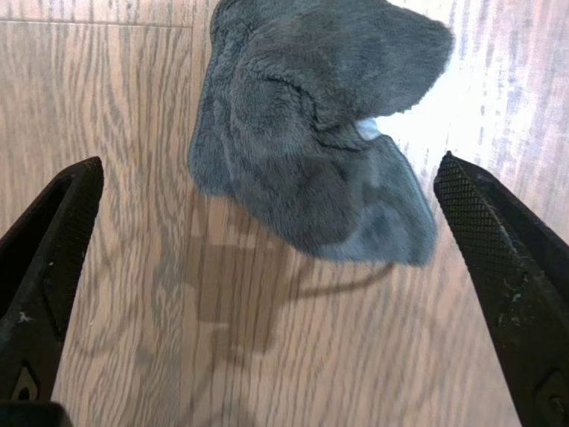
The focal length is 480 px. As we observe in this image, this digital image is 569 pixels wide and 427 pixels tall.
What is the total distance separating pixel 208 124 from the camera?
278mm

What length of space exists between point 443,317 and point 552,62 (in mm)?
158

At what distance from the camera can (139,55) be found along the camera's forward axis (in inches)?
10.79

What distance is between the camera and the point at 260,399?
33.1 cm

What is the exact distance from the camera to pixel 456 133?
11.14 inches

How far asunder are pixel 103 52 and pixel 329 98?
0.146 m

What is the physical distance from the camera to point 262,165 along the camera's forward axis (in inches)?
8.94

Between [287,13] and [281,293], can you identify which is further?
[281,293]

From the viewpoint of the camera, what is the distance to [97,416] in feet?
1.117

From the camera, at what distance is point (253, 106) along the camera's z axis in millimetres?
219

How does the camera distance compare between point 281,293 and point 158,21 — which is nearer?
point 158,21

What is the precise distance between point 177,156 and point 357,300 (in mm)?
144

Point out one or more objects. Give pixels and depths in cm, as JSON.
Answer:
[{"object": "cloth", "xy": [307, 109], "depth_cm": 22.3}]

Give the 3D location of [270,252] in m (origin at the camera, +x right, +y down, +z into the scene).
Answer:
(-0.010, 0.023, 0.303)

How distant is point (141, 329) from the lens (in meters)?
0.321

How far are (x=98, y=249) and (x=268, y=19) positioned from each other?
0.179 metres

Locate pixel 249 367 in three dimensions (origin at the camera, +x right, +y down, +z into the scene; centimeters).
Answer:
(-2.5, 10.2, 32.5)

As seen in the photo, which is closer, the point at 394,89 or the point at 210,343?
the point at 394,89
